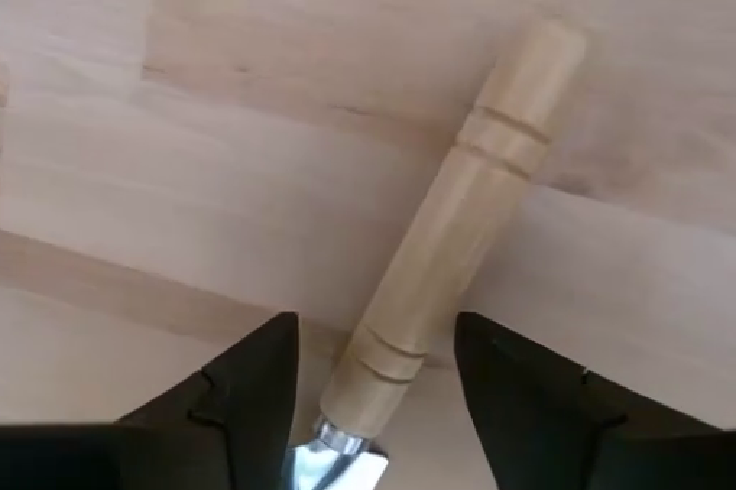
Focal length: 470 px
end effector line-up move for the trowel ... 1.4 centimeters right; 2.4 centimeters up
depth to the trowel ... 9.8 centimeters
